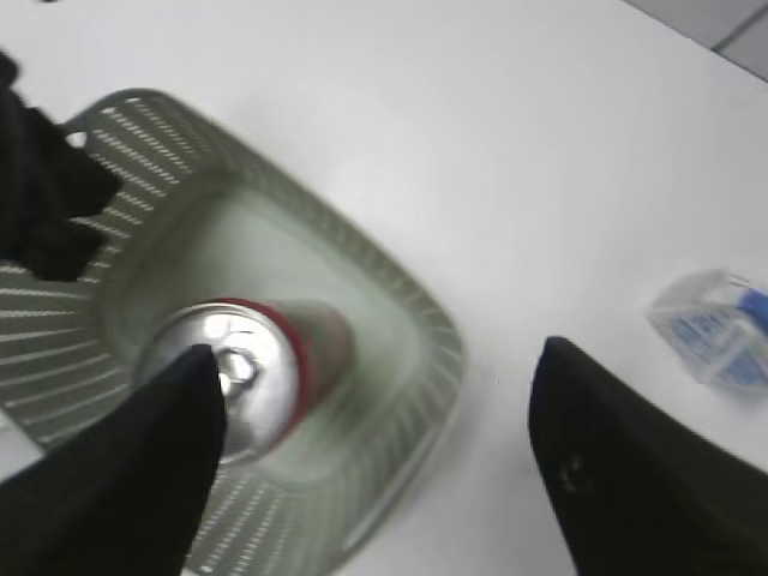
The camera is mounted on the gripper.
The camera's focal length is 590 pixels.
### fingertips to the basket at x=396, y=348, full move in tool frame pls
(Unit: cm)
You'd move 1.4 cm right, 13.3 cm down and 22.5 cm forward.

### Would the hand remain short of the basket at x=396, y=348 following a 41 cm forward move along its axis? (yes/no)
No

